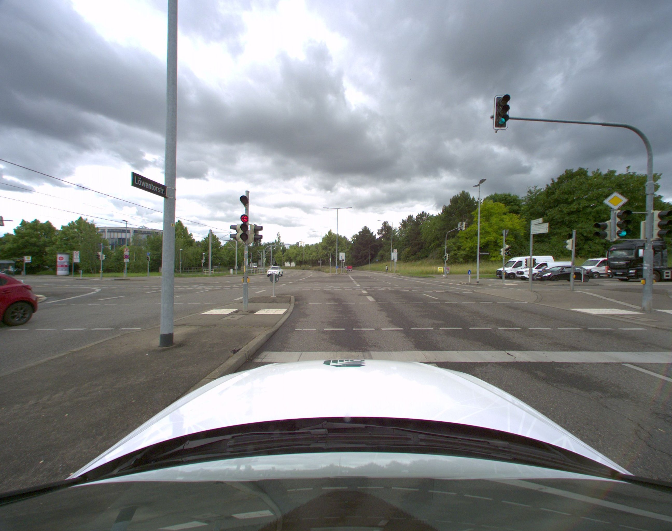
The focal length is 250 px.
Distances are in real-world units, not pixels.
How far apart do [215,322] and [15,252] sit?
76.3 m

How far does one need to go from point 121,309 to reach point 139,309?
2.29 ft

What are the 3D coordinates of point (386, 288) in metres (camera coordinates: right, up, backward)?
(2.93, -1.59, -16.22)

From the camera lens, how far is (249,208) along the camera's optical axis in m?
8.24

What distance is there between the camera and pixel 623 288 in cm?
1406

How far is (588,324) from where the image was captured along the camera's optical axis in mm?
6287

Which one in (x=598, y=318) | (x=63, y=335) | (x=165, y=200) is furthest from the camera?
(x=598, y=318)

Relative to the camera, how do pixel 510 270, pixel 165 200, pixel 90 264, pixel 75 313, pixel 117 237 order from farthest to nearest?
1. pixel 117 237
2. pixel 90 264
3. pixel 510 270
4. pixel 75 313
5. pixel 165 200

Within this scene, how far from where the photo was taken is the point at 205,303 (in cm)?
1031

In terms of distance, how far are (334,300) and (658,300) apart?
1272cm

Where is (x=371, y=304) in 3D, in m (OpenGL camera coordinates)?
(1.21, -1.53, -9.75)

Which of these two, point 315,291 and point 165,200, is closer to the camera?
point 165,200

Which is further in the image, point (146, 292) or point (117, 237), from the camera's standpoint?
point (117, 237)

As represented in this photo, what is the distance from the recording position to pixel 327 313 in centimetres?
802

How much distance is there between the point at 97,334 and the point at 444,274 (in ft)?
121

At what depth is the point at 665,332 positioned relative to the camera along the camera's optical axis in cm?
553

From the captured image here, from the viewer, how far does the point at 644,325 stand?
6.11 meters

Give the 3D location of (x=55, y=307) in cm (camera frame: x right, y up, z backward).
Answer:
(-869, -129, -765)

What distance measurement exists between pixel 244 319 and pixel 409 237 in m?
73.4

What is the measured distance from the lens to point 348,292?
1389cm

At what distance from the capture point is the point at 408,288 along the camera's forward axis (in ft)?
52.6

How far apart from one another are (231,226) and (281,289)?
8636 mm
